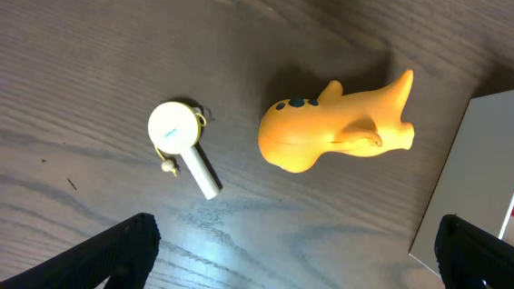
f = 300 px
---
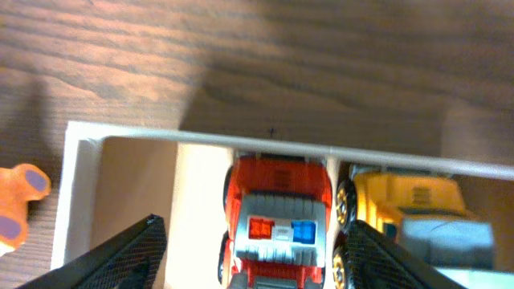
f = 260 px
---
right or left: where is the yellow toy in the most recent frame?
Left.
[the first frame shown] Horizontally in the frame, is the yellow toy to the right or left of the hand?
Right.
